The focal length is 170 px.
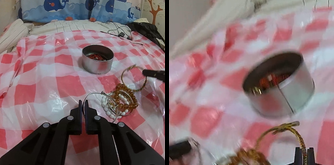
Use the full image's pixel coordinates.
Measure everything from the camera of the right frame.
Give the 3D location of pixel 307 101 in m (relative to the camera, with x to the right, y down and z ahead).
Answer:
(0.076, 0.025, 0.214)

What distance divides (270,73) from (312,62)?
0.245 ft

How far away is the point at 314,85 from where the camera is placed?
0.230 meters

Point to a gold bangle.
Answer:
(300,141)

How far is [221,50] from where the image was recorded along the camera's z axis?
0.521 metres

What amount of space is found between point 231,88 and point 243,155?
15.0 cm

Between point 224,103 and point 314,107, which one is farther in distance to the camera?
point 224,103

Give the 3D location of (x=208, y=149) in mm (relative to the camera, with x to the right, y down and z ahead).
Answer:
(-68, 93, 223)

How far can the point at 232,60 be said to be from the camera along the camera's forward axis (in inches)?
17.71

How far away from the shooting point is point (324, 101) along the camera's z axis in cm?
19.1

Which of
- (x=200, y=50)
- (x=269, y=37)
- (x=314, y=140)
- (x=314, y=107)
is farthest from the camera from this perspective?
(x=200, y=50)

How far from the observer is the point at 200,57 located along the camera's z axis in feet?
1.783

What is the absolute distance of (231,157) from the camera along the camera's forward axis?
19.3cm

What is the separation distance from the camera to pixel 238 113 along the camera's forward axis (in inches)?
10.30

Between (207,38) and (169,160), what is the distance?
58.4 centimetres

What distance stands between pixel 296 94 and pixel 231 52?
0.319 m

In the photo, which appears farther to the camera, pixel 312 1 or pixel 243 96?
pixel 312 1

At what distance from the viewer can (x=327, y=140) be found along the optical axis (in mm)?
141
